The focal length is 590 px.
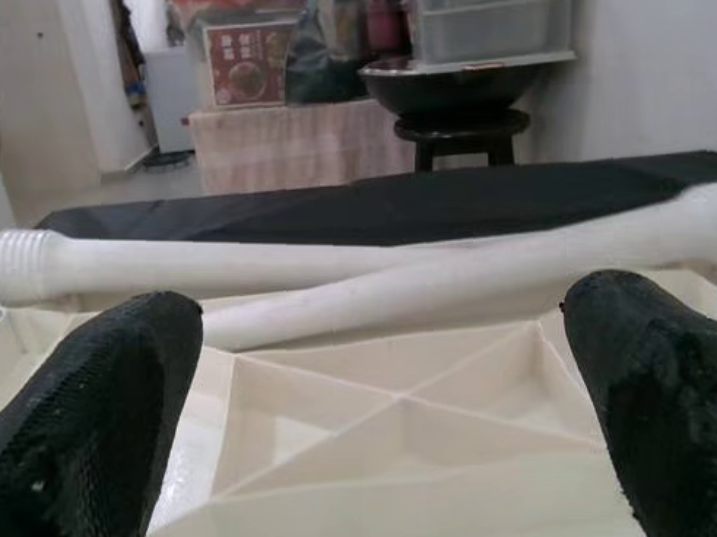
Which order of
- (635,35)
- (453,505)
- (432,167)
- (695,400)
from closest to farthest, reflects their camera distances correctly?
(695,400)
(453,505)
(635,35)
(432,167)

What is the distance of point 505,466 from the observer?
0.802 ft

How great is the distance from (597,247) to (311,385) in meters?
0.191

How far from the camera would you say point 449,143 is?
1.116 meters

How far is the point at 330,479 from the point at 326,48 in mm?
1225

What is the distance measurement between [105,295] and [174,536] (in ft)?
0.707

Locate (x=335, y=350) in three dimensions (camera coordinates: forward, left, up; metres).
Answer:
(0.321, 0.013, -0.044)

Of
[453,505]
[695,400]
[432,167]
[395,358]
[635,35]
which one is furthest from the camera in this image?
[432,167]

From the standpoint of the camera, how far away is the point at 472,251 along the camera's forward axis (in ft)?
1.215

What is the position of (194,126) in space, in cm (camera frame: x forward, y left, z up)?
(134.4, 37.8, 32.9)

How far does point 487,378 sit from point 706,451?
0.789ft

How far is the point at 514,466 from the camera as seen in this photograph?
24.5 centimetres

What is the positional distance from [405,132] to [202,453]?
0.940 metres

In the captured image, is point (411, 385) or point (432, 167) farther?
point (432, 167)

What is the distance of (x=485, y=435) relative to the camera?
265mm

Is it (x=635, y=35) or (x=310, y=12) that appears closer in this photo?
(x=635, y=35)

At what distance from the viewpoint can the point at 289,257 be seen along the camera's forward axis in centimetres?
40.1

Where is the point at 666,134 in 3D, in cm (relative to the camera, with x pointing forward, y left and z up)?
(83.3, -42.7, 18.6)

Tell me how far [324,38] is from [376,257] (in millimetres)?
1053

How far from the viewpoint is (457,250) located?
37.8 centimetres

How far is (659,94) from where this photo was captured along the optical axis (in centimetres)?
83.6

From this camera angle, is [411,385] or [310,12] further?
[310,12]

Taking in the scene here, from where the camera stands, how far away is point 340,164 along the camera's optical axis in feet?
4.585
